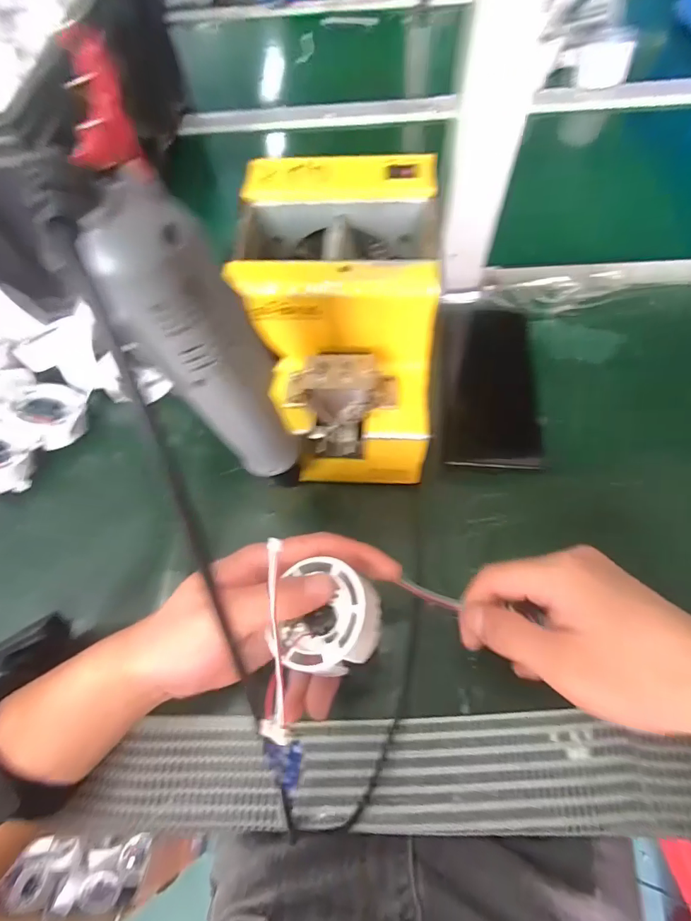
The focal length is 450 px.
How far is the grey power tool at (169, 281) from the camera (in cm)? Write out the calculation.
Opposite edges: (67, 32), (297, 473)
True size across the line of sight ≈ 20.0 cm
Size in pixels = √((297 − 67)² + (473 − 32)²) = 497 px
Distance = focal length × true size / size in pixels = 450 × 20.0 / 497 = 18.1 cm
